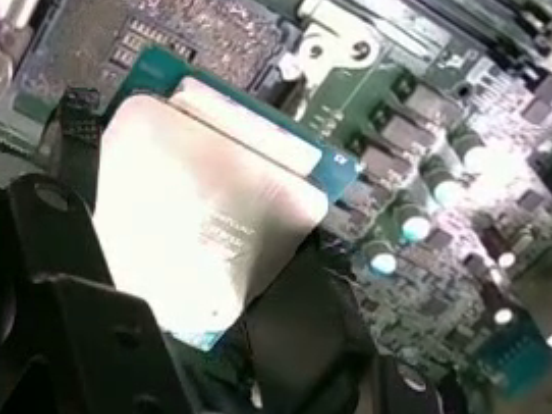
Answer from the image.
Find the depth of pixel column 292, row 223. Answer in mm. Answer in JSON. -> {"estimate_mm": 152}
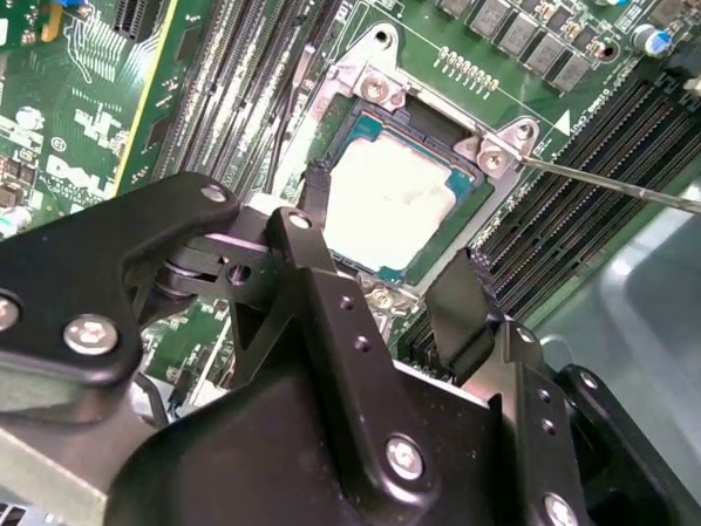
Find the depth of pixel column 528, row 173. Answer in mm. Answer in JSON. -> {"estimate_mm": 165}
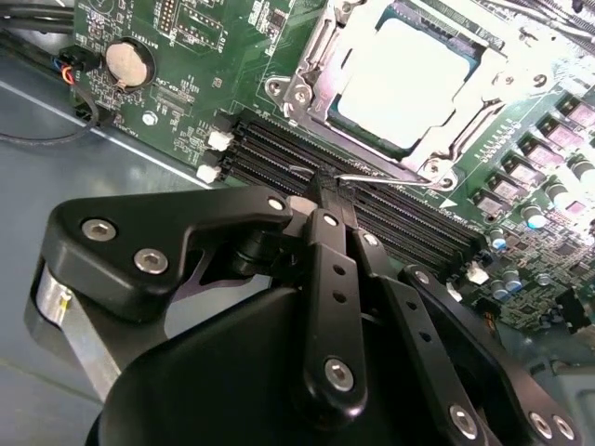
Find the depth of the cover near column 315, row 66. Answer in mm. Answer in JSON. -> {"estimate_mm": 154}
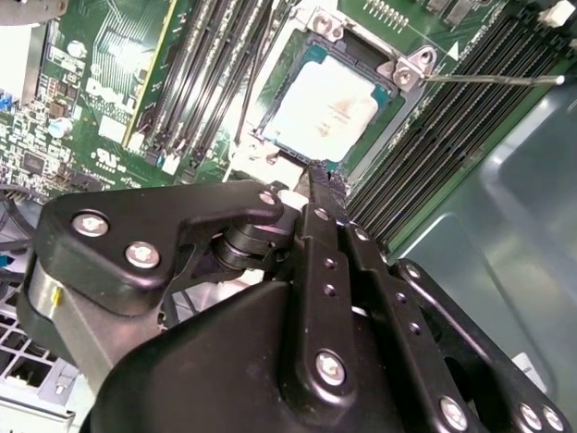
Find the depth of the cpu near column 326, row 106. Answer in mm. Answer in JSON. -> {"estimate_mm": 183}
